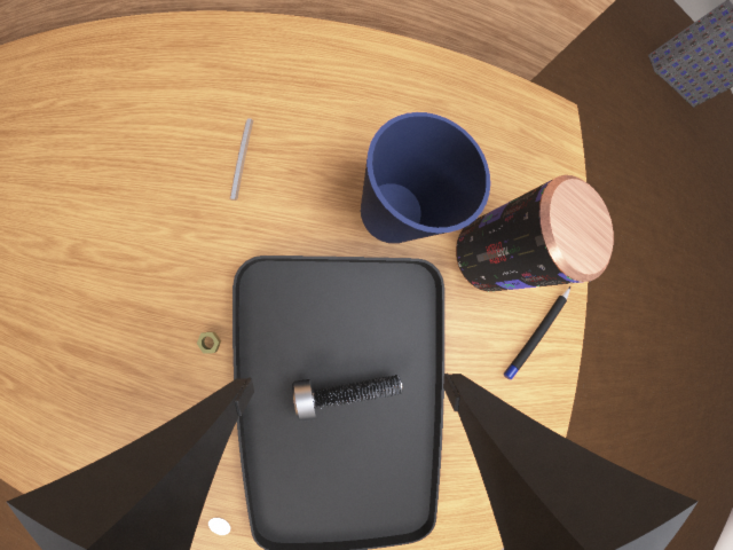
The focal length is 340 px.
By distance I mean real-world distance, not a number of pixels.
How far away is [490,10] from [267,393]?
1.737 ft

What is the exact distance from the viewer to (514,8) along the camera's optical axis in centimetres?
32.5

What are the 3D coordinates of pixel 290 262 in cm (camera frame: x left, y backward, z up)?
(5.9, -25.4, 0.9)

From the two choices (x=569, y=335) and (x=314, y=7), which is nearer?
(x=569, y=335)

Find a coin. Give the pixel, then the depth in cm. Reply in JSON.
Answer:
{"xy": [219, 525], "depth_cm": 22.1}

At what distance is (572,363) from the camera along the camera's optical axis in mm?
297

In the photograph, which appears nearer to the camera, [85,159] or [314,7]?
[85,159]

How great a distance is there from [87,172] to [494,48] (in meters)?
0.559

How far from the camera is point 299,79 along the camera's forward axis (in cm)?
27.3

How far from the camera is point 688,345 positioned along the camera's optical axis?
3.826ft

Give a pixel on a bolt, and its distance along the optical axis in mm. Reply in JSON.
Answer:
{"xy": [339, 394], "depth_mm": 232}

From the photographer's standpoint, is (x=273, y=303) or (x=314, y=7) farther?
(x=314, y=7)

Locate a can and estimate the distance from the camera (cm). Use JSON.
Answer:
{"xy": [538, 238], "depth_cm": 17.0}

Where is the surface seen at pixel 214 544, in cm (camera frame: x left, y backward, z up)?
(14.1, -21.8, -25.0)

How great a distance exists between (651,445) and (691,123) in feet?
7.061

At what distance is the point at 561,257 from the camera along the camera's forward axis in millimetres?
163

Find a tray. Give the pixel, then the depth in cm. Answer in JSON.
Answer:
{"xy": [353, 448], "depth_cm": 24.9}

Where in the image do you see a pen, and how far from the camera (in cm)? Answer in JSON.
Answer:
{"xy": [536, 336], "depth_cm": 28.1}

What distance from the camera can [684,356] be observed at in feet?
3.777

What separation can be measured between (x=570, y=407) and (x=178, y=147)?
46.0 centimetres

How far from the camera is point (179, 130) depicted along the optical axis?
0.250m

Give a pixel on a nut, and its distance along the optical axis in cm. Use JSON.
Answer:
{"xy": [204, 346], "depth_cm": 23.5}

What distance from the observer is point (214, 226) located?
0.249 m
